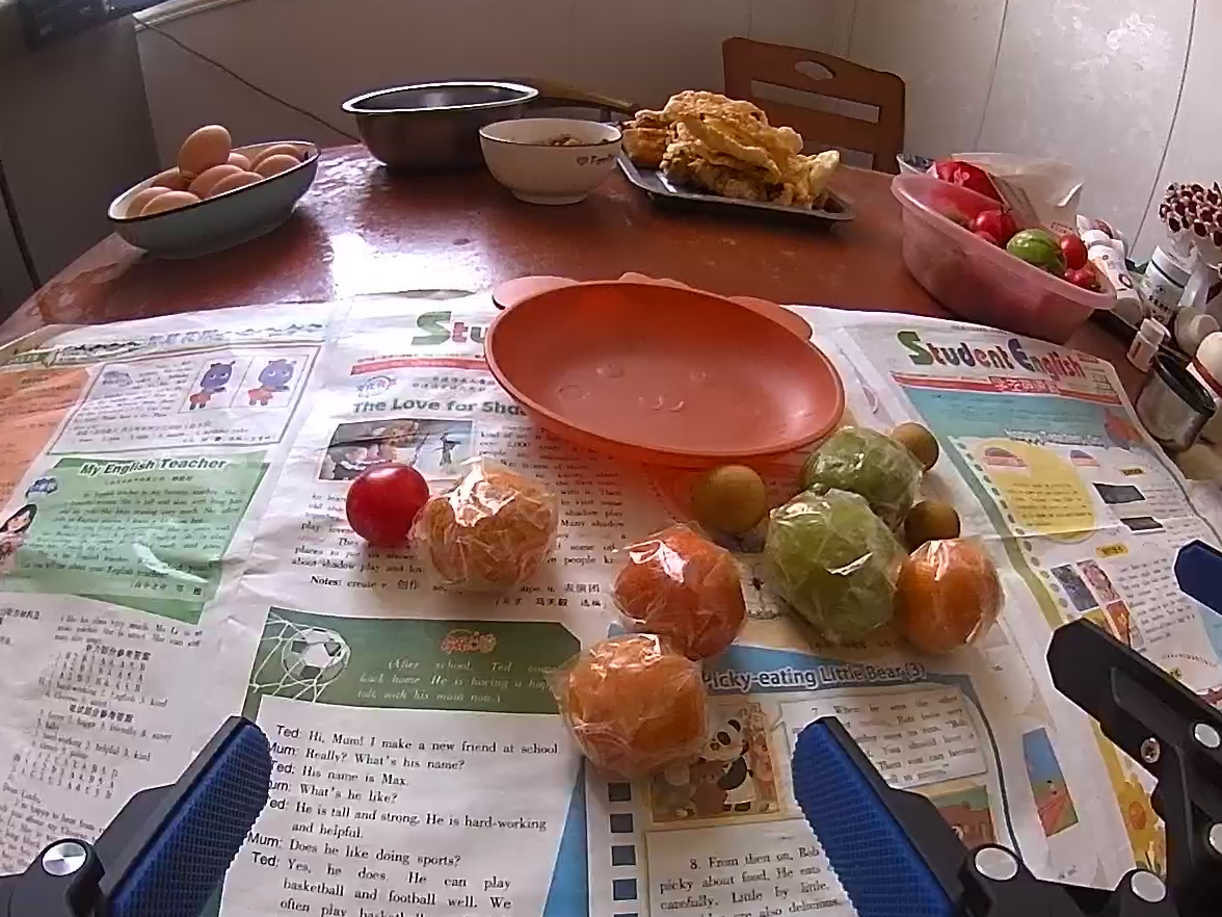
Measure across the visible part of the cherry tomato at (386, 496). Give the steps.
Real span ≈ 2.8 cm
Endpoints: (364, 537), (405, 464)
Apparent span = sqrt((405 - 364)^2 + (537 - 464)^2) = 84 px
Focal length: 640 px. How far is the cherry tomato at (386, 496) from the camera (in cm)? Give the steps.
Depth = focal length * real span / apparent span = 640 * 2.8 / 84 = 21.3 cm
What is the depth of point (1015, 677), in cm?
18.8
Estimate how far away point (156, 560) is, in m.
0.215
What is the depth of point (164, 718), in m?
0.176
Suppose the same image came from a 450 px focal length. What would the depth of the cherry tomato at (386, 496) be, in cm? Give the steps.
Depth = focal length * real span / apparent span = 450 * 2.8 / 84 = 15.0 cm
